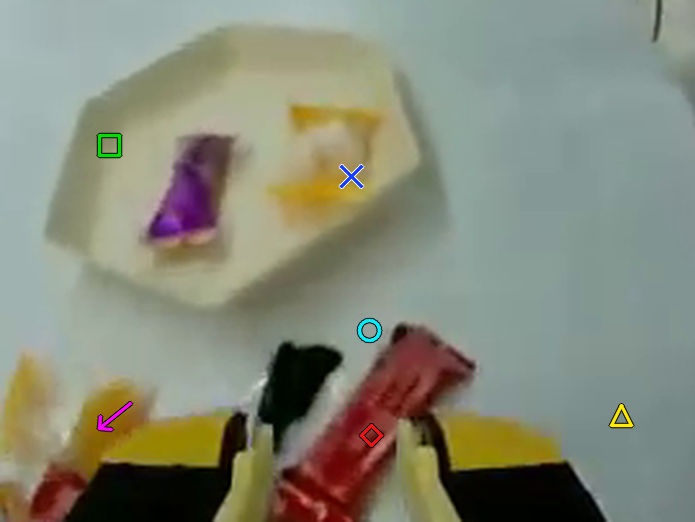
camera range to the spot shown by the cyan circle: 23.8 cm.
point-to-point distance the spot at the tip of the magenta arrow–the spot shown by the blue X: 16.7 cm.
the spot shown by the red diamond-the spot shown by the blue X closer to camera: The spot shown by the red diamond.
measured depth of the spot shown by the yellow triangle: 19.7 cm.
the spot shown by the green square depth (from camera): 32.2 cm.
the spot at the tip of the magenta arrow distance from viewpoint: 20.5 cm.
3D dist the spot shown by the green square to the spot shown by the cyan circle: 21.0 cm.
